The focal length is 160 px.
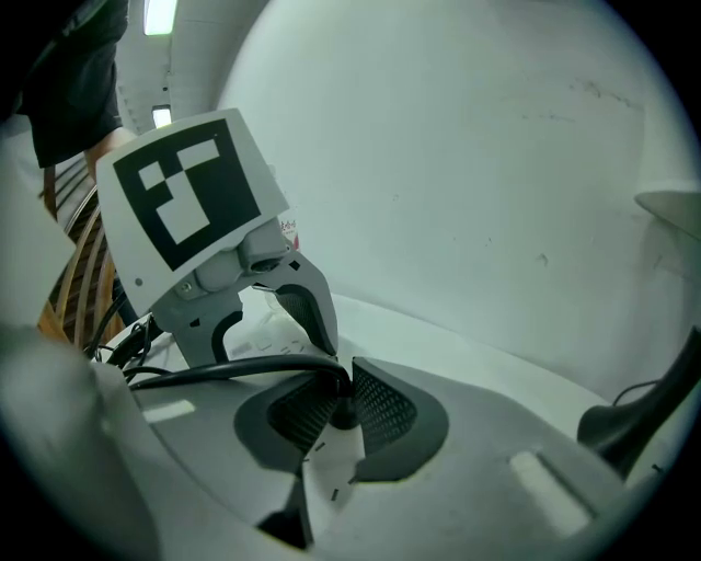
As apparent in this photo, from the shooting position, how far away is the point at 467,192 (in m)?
0.145

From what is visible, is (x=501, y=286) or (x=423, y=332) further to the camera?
(x=423, y=332)

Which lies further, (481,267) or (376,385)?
(481,267)

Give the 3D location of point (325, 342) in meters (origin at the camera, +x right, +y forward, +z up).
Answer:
(-0.021, 0.139, -0.056)

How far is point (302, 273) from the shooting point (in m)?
0.116

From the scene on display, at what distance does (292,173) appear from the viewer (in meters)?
0.341

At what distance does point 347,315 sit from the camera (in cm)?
26.8

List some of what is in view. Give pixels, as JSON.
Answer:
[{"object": "small black plug", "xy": [342, 413]}]

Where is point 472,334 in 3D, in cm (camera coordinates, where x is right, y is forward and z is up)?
(16.4, 18.6, -7.6)

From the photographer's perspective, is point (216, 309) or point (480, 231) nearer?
point (216, 309)

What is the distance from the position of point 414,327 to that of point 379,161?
0.240 m

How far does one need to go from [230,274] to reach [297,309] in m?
0.074

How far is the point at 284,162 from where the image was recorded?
0.353 meters

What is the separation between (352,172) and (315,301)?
8.62 inches

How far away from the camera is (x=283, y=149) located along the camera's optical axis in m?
0.339

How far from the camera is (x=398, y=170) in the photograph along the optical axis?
7.44 inches

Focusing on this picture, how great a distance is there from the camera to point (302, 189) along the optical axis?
13.11 inches

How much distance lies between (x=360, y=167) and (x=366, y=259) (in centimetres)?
14.6
